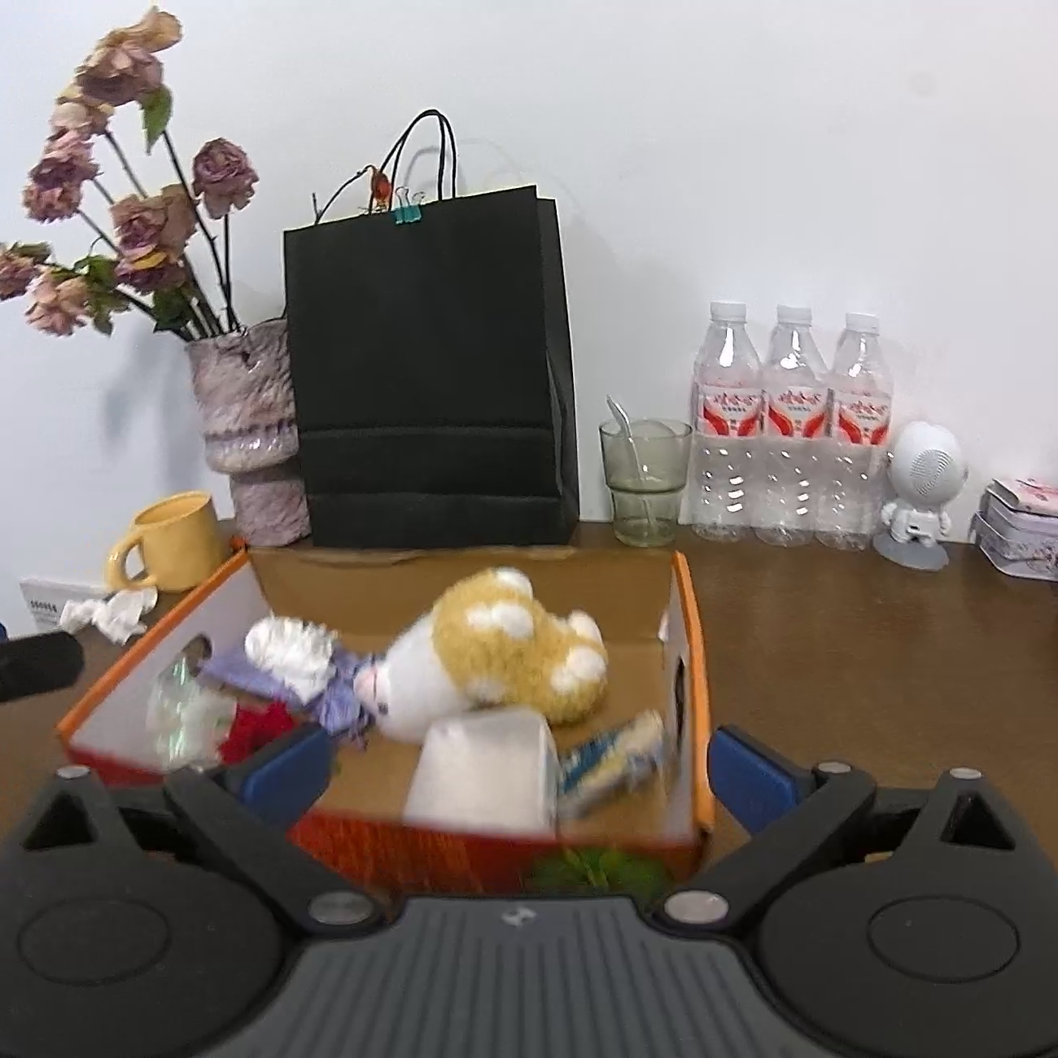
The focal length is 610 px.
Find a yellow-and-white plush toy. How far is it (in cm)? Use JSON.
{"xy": [486, 644], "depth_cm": 29.3}
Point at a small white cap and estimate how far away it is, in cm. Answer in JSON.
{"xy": [721, 310], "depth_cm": 47.8}
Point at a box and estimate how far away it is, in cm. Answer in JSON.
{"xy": [644, 839], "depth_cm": 19.8}
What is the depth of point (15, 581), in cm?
104.0
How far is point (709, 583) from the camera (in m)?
0.499
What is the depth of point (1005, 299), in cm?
40.5
